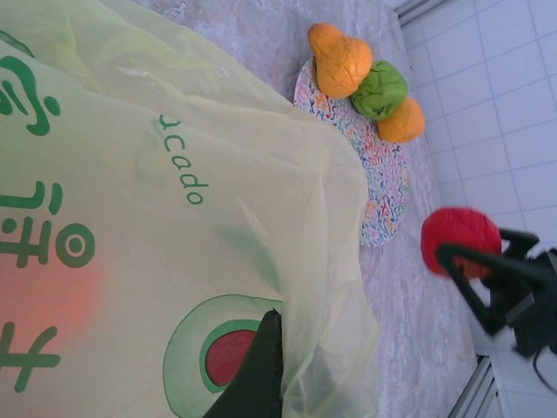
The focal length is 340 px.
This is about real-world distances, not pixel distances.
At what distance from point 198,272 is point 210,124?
0.103 meters

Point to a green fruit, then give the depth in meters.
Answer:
[379, 89], 0.416 meters

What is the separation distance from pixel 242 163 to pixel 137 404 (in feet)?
0.534

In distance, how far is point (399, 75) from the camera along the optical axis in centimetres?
42.9

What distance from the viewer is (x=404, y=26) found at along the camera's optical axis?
0.722 meters

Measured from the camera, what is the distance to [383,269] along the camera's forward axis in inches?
17.79

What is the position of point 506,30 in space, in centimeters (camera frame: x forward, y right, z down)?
(60.7, 41.2, -32.5)

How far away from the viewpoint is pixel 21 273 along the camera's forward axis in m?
0.176

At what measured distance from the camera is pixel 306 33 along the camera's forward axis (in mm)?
423

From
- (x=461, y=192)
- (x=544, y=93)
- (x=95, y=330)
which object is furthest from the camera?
(x=461, y=192)

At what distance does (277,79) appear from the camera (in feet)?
1.194

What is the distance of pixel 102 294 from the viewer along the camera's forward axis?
19.9 cm

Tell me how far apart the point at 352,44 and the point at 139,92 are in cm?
24.3

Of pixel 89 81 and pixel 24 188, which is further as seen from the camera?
pixel 89 81

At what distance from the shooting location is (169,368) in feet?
0.685

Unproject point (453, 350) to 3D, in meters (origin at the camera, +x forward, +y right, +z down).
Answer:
(0.571, 0.298, 0.236)

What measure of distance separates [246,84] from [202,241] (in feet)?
0.417

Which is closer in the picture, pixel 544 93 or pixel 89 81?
pixel 89 81
